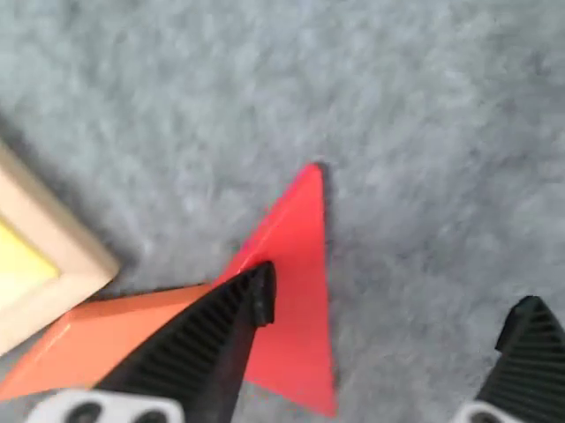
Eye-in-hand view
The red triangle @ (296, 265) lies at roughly 117 mm from the camera.
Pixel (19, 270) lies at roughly 106 mm from the camera.
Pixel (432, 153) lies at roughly 108 mm from the camera.
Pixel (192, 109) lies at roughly 100 mm from the camera.
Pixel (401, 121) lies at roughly 104 mm from the camera.
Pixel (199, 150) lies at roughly 104 mm from the camera.
